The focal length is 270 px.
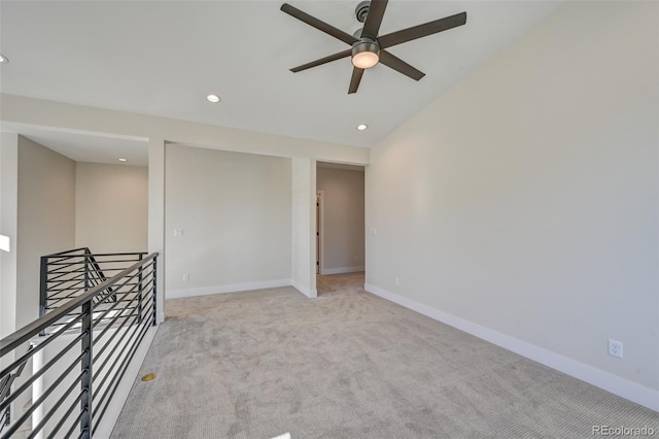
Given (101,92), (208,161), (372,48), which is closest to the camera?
(372,48)

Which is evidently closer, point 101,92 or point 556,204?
point 556,204

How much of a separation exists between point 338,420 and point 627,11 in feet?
12.2

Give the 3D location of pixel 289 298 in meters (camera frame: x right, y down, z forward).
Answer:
(-0.67, 1.33, 4.58)

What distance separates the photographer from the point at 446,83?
3.38 metres

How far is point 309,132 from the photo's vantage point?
4.27 metres

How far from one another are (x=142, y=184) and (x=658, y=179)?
736 centimetres

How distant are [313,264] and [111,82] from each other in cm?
346

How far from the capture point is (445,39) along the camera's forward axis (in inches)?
107

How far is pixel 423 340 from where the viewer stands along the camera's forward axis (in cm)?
300

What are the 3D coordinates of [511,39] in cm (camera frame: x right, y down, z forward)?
(185, -183, 278)

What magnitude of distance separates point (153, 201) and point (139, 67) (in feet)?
4.98

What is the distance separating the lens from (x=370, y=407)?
1.94 m

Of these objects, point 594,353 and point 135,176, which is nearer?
point 594,353

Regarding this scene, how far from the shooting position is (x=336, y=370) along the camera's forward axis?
2.41 metres

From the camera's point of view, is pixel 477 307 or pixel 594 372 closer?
pixel 594 372

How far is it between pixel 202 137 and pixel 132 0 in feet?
5.67

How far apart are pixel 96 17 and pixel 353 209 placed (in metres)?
5.75

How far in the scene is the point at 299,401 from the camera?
2008mm

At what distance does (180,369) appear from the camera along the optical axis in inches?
95.4

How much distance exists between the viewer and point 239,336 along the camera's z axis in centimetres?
311

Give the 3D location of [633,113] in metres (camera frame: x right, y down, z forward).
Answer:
(2.30, -0.80, 2.05)

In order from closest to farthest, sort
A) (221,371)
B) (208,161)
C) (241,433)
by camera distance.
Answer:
(241,433) < (221,371) < (208,161)
